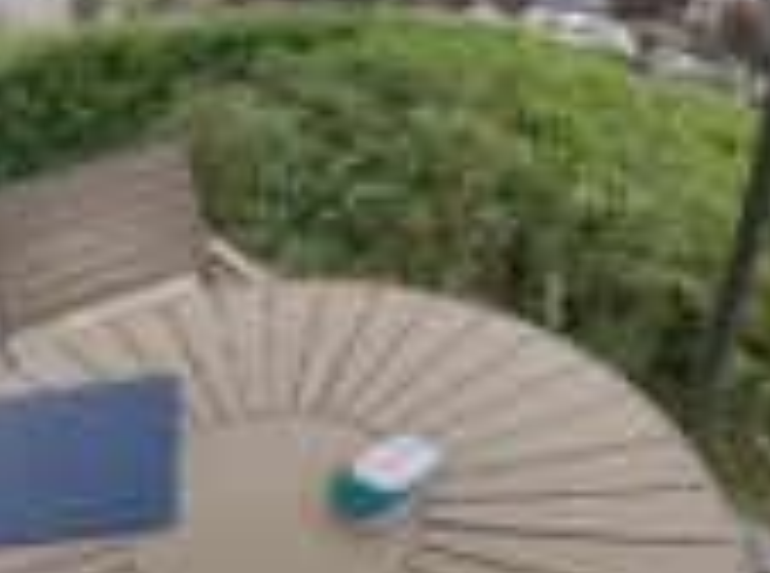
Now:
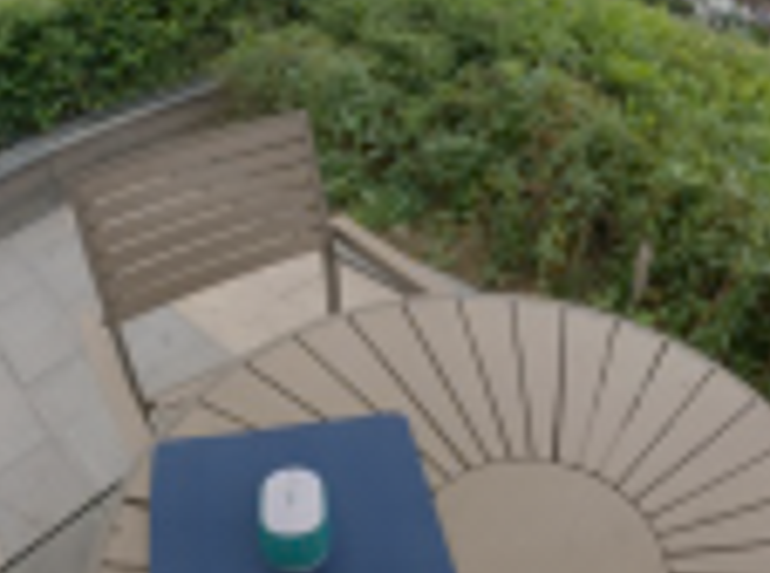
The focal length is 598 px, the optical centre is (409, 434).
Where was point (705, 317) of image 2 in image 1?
[616, 341]
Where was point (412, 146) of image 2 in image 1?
[335, 196]
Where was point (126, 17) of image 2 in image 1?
[76, 77]
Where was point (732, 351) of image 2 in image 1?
[647, 372]
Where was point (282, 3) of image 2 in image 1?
[228, 65]
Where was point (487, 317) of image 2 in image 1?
[293, 297]
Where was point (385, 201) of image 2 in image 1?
[308, 251]
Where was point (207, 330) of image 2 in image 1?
hidden
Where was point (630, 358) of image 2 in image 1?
[438, 326]
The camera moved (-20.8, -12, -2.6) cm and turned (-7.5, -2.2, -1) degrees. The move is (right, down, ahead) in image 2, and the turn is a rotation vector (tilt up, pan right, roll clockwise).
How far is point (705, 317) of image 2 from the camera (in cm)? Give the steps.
Same point in image 1: (616, 341)
Lens distortion: too large to triangulate
Depth ~ 159.9 cm
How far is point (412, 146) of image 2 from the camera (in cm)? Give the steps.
Same point in image 1: (335, 196)
Lens distortion: too large to triangulate
Depth ~ 222.9 cm
